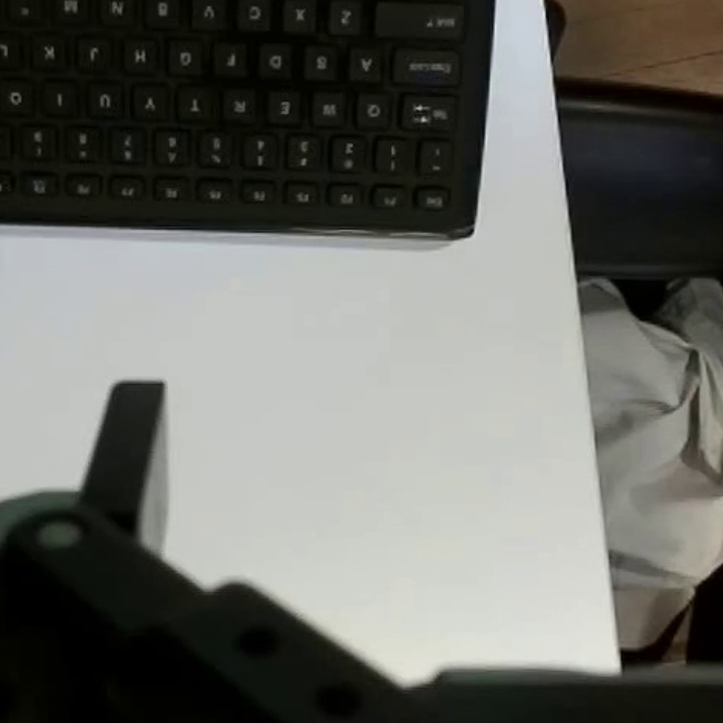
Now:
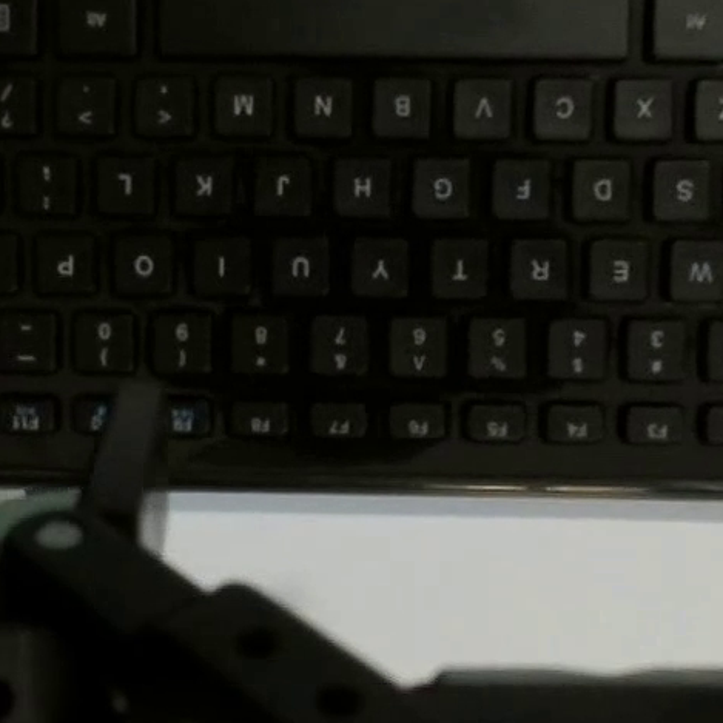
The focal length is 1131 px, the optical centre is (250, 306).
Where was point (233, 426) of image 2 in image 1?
[68, 189]
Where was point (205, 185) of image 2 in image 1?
[50, 52]
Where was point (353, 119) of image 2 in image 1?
[135, 16]
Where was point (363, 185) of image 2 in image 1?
[140, 55]
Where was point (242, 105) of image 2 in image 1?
[70, 5]
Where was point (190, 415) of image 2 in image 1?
[43, 183]
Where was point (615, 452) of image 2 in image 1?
[280, 208]
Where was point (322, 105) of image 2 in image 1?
[116, 7]
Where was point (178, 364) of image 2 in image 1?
[36, 154]
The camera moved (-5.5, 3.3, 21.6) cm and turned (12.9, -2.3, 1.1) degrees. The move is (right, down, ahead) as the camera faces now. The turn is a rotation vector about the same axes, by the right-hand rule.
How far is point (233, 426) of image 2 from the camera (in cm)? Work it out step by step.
Match in image 1: (68, 189)
Lens distortion: small
Without the rotation = (68, 189) rotated by (-12.9, 2.3, -1.1) degrees = (114, 448)
Parallax in x = 114 - 233 = -119 px
Pixels from centre = 114 - 250 = -136 px
Depth = (focal length · move right - pixels from centre · move ahead) / parallax = (1131 · (-5.5) - (-136) · 21.6) / (-119) = (-6220.5 - (-2937.6)) / (-119) = -3282.9 / (-119) = 27.6 cm
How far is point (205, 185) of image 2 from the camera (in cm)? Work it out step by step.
Match in image 1: (50, 52)
Lens distortion: small
Without the rotation = (50, 52) rotated by (-12.9, 2.3, -1.1) degrees = (99, 315)
Parallax in y = 315 - 185 = 130 px
Pixels from centre = 315 - 306 = 9 px
Depth = (focal length · move down - pixels from centre · move ahead) / parallax = (1131 · 3.3 - 9 · 21.6) / 130 = (3732.3 - 194.4) / 130 = 3537.9 / 130 = 27.2 cm
